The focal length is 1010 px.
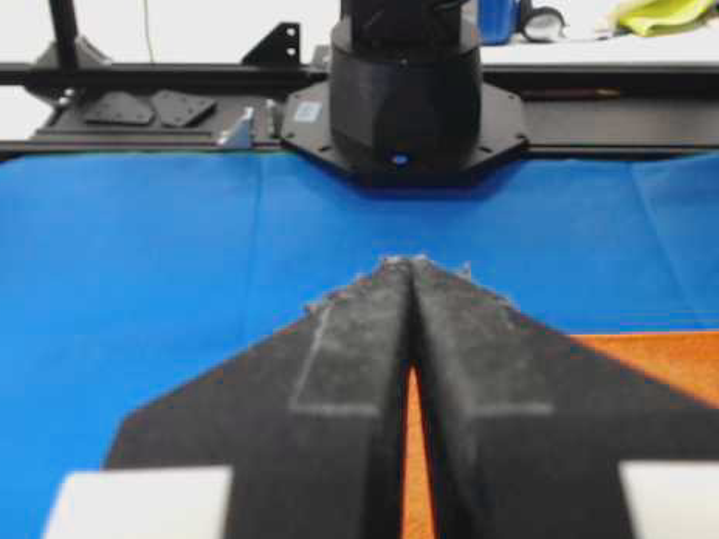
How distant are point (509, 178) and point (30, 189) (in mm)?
343

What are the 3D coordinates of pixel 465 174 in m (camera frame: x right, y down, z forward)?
(0.074, -0.067, 0.702)

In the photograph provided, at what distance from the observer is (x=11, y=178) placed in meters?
0.74

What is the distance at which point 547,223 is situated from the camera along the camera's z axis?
671 mm

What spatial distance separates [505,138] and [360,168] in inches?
4.48

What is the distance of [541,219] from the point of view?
677 mm

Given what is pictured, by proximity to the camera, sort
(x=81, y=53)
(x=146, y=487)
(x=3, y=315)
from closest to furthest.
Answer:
(x=146, y=487) → (x=3, y=315) → (x=81, y=53)

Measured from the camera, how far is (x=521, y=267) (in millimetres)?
629

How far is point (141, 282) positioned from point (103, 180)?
0.450ft

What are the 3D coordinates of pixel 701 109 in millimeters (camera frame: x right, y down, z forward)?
(280, -132, 816)

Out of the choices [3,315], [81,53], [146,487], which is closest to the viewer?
[146,487]

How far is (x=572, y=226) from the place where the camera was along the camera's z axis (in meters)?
0.67

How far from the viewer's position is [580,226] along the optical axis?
667mm

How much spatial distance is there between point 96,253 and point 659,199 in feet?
1.25

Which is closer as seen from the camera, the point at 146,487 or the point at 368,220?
the point at 146,487

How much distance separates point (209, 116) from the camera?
0.83 m

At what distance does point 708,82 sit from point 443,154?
27.4cm

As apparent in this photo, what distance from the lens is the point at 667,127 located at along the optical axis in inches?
30.96

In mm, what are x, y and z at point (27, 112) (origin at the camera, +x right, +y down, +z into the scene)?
(-300, -142, 916)

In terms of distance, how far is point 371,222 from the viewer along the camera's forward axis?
26.59 inches

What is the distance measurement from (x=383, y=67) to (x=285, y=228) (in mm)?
127

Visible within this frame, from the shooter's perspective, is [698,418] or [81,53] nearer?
[698,418]

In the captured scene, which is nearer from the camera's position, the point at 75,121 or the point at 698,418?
the point at 698,418
